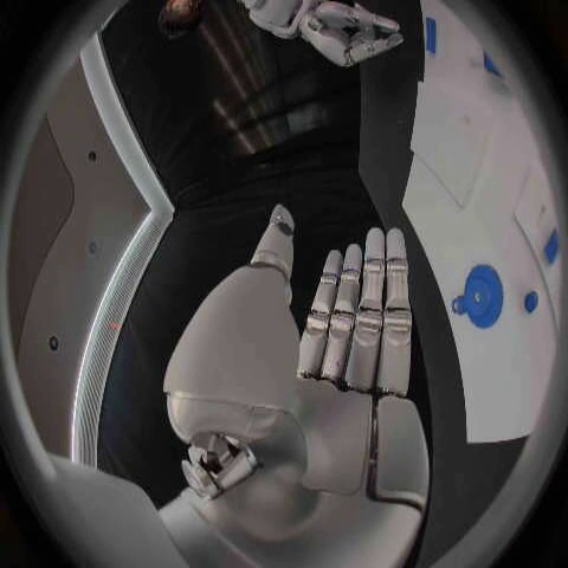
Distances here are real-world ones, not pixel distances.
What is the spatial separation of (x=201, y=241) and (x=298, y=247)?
0.765 metres

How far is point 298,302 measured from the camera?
73.1 cm

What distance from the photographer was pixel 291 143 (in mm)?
1029

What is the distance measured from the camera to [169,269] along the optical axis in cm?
110.7

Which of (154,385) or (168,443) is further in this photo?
(154,385)

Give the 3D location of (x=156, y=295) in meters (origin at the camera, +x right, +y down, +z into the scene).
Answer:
(-1.010, 0.061, 1.024)

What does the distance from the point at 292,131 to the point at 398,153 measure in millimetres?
949

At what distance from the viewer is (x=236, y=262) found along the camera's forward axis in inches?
36.78

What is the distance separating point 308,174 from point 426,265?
43.98 inches

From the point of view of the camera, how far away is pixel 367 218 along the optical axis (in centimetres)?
83.7

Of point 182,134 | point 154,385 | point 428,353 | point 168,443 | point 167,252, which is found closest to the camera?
point 428,353

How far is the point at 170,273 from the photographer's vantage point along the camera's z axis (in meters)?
1.075

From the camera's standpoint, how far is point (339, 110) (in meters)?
0.797

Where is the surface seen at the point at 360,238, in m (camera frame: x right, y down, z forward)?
(0.389, -0.199, 0.793)

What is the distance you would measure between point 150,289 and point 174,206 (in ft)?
2.662

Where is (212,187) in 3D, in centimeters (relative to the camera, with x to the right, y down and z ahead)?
(-69.8, -73.8, 133.0)

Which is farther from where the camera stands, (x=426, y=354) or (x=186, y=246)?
(x=186, y=246)

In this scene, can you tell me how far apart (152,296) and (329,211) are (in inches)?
55.55

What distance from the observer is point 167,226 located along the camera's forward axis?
55.91 inches

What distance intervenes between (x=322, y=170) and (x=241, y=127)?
663mm

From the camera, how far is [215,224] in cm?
116.5

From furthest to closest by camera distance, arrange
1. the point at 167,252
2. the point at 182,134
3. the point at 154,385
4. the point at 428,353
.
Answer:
the point at 167,252, the point at 182,134, the point at 154,385, the point at 428,353

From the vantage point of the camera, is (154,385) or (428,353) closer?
(428,353)
